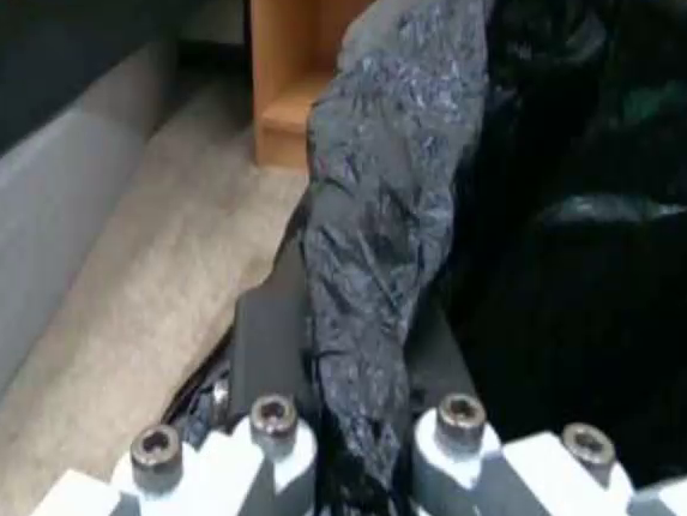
Of the trash bin at pixel x=612, y=210 and the surface at x=392, y=449, which sits deeper in the scene? Answer in a sentence.
Answer: Measured from the camera, the farther of the trash bin at pixel x=612, y=210 and the surface at x=392, y=449 is the trash bin at pixel x=612, y=210.
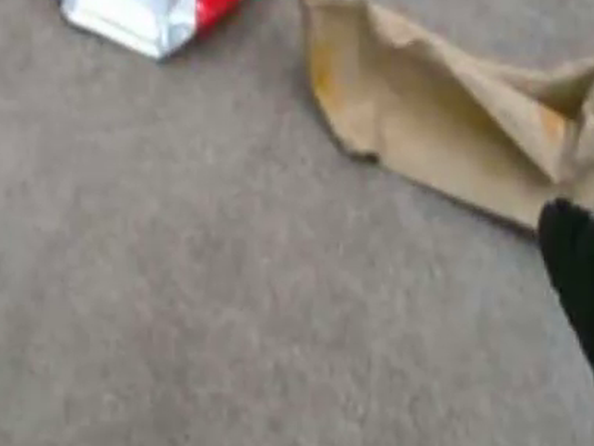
Of the crumpled brown paper at pixel x=472, y=108 and the surface at x=81, y=262, which sits deeper in the scene? Answer in a sentence.
Answer: Measured from the camera, the farther of the crumpled brown paper at pixel x=472, y=108 and the surface at x=81, y=262 is the crumpled brown paper at pixel x=472, y=108.
